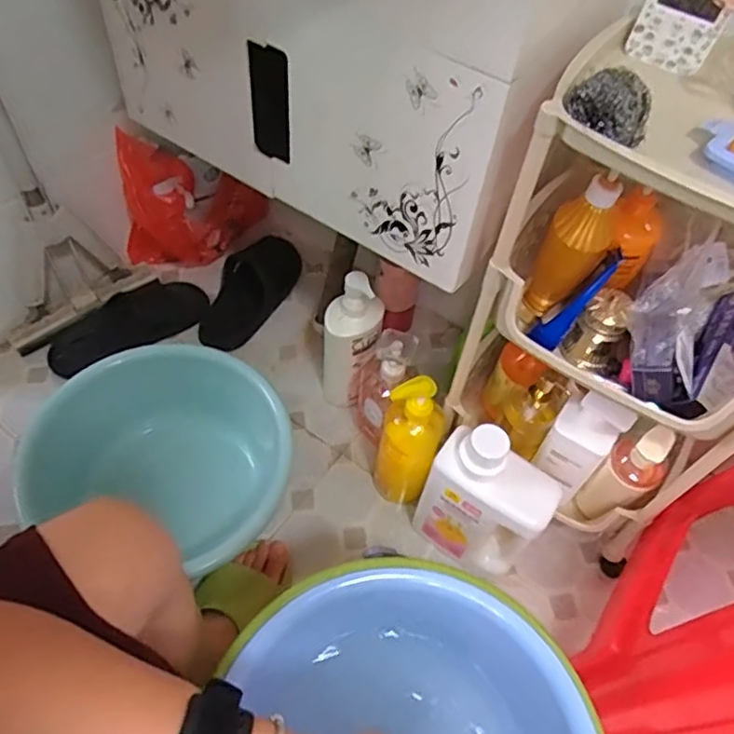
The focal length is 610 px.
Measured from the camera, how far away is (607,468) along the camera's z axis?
0.798 metres

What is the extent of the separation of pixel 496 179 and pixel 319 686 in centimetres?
51.3

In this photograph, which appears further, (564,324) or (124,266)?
(124,266)

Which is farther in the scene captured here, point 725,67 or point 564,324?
point 564,324

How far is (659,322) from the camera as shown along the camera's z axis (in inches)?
23.38

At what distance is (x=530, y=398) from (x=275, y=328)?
1.596ft

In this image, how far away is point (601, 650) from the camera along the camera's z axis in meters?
0.703

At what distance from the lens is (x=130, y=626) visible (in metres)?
0.380

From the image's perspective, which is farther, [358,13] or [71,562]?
[358,13]

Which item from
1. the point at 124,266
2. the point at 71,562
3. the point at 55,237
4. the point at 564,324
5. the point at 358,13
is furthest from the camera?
the point at 124,266

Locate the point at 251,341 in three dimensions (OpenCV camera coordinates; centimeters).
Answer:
(-20.5, -4.6, 109.4)

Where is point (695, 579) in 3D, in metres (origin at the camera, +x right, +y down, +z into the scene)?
(0.466, 0.302, 0.872)

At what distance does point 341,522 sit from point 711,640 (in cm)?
51.1

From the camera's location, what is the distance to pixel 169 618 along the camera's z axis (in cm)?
44.9

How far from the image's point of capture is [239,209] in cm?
111.7

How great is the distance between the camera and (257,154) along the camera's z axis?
0.772m

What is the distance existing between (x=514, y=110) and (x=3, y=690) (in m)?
0.547

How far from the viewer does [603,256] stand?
0.663m

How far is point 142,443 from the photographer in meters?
0.905

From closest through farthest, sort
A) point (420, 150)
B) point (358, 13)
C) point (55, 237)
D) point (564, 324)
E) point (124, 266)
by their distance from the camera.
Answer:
point (358, 13) → point (420, 150) → point (564, 324) → point (55, 237) → point (124, 266)

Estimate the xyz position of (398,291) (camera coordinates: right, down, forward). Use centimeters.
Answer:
(5.3, -12.8, 103.6)

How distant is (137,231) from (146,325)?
0.578 ft

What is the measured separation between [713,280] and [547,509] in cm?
34.2
